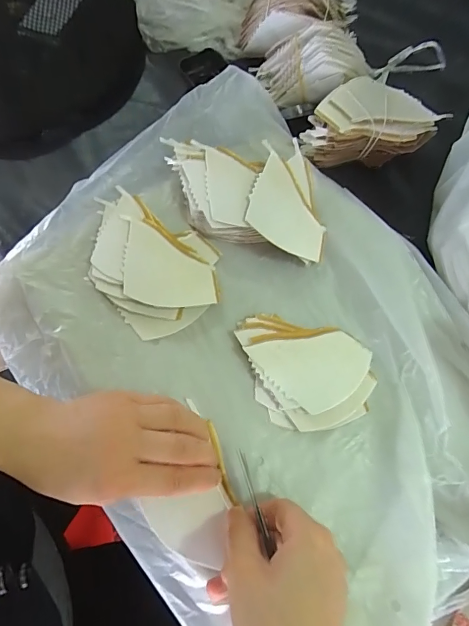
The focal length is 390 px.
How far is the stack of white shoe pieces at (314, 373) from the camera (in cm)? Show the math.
Endpoints: (244, 352), (371, 352)
Real span ≈ 10.3 cm
Apparent span = 371 - 244 = 127 px
Depth = focal length · real span / apparent span = 390 · 10.3 / 127 = 31.6 cm
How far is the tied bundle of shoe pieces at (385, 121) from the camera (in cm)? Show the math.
Endpoints: (308, 118), (449, 118)
Real span ≈ 14.5 cm
Apparent span = 449 - 308 = 141 px
Depth = focal length · real span / apparent span = 390 · 14.5 / 141 = 40.1 cm
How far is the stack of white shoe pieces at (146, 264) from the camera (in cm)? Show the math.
Endpoints: (97, 198), (199, 318)
Real span ≈ 13.7 cm
Apparent span = √((199 - 97)² + (318 - 198)²) = 157 px
Depth = focal length · real span / apparent span = 390 · 13.7 / 157 = 34.0 cm
